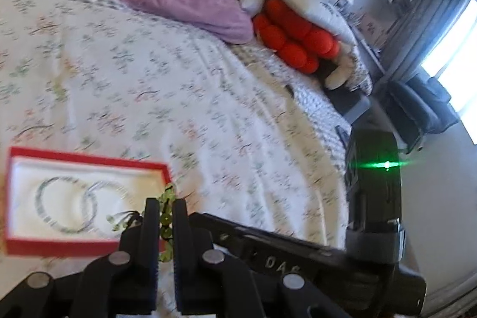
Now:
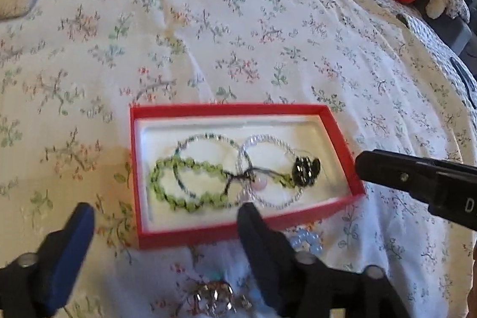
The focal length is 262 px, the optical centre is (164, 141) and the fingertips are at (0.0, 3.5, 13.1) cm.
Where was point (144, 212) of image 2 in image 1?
[10, 224]
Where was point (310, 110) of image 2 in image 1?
[153, 167]
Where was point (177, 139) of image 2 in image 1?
[42, 177]
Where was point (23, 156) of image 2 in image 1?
out of view
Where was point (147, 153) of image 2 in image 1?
[18, 183]
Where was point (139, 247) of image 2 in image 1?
[5, 251]
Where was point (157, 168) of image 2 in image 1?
[23, 196]
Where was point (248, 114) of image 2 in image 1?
[101, 164]
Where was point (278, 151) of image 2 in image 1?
[117, 196]
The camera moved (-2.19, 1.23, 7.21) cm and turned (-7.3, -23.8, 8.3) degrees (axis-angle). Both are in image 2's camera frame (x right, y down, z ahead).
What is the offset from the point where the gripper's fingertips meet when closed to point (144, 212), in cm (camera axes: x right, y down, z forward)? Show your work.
In image 1: (10, 224)
Lens distortion: too large to triangulate
Estimated depth ≈ 15.9 cm
Right of the camera = (x - centre x) · depth / focal length = (144 - 164) · 15.9 / 262 = -1.2 cm
Down from the camera = (y - centre y) · depth / focal length = (212 - 141) · 15.9 / 262 = 4.3 cm
From the fingertips = (right, down, depth) - fingertips = (-1.2, 4.3, 15.9) - (0.0, 3.5, 13.1) = (-1.2, 0.8, 2.8) cm
Between the fingers? no
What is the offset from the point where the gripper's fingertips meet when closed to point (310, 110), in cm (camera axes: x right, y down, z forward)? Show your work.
In image 1: (153, 167)
Lens distortion: too large to triangulate
Estimated depth ≈ 21.1 cm
Right of the camera ≈ 13.3 cm
Down from the camera ≈ -2.8 cm
From the fingertips = (right, down, depth) - fingertips = (13.3, -2.8, 21.1) - (0.0, 3.5, 13.1) = (13.3, -6.3, 8.0) cm
Between the fingers? no
